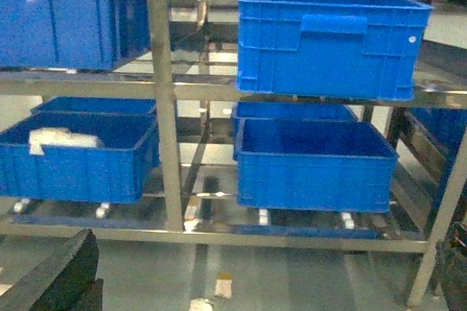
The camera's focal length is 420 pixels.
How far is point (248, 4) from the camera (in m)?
0.693
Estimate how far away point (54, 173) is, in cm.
113.7
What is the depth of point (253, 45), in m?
0.716
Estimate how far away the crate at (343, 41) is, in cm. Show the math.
Real size ≈ 30.4 cm
Edges: (239, 35), (419, 47)
Size in the image = √((419 − 239)² + (47 − 35)²) = 180 px
Distance from the camera = focal length × real size ÷ size in the image = 420 × 30.4 ÷ 180 = 70.9 cm
